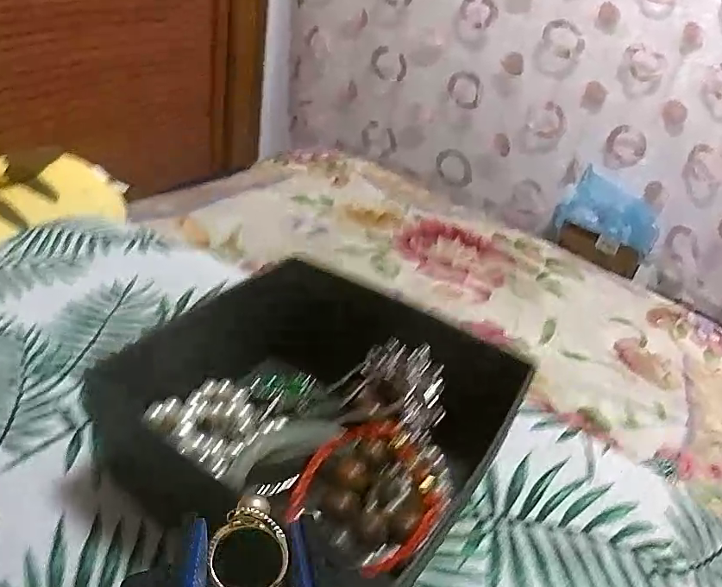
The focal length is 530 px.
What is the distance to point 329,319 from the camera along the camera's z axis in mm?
255

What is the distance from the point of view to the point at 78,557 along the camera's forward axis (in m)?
0.16

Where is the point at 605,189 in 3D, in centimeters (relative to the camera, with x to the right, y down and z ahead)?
(91.1, -41.3, 180.0)

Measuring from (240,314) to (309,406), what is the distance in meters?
0.05

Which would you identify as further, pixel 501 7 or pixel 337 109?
pixel 337 109

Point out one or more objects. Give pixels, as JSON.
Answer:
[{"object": "small pearl", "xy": [254, 504]}]

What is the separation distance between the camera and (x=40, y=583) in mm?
142

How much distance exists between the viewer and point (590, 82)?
1.70 meters

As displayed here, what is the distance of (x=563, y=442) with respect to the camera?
25.0cm

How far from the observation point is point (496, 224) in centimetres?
131.7

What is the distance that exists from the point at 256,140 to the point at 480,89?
3.300 ft

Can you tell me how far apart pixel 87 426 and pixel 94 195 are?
0.55 metres

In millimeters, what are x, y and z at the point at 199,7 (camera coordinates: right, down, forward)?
(-334, -699, 1098)

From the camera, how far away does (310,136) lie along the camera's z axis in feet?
7.48

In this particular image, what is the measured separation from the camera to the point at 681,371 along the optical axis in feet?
3.07

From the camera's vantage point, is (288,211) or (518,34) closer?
(288,211)

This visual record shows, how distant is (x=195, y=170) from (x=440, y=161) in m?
1.09

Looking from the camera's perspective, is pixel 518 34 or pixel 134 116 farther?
pixel 518 34
